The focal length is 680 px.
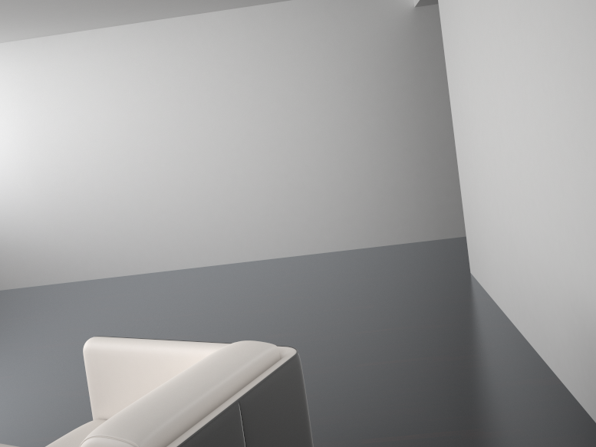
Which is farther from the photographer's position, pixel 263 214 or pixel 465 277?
pixel 263 214

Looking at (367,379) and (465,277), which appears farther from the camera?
(465,277)

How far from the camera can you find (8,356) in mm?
4683

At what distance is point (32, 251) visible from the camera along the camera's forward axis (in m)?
6.94

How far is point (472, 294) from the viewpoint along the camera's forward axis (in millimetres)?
4707

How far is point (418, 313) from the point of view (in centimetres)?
446

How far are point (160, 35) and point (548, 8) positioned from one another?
4.71m

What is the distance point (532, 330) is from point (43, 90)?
523cm

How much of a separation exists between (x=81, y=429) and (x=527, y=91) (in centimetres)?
228

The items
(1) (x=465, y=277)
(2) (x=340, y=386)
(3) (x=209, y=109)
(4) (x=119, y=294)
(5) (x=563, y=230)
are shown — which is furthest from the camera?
(3) (x=209, y=109)

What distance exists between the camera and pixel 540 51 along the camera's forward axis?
273cm

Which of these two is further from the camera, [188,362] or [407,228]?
[407,228]

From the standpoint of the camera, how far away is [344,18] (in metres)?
6.38

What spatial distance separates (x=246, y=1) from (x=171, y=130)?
1476mm

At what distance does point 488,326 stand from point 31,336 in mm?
3302

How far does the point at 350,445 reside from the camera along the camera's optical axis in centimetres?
286

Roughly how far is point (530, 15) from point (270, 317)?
9.16 feet

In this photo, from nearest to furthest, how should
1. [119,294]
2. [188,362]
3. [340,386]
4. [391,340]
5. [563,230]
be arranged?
[188,362]
[563,230]
[340,386]
[391,340]
[119,294]

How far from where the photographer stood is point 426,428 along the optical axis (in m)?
2.91

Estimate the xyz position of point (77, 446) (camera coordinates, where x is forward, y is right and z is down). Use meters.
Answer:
(2.27, -0.72, 0.72)

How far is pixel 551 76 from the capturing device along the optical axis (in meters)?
2.65

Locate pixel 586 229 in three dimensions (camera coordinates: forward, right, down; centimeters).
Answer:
(253, 107, 2)

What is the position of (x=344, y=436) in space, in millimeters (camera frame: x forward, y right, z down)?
(2937, 195, 888)
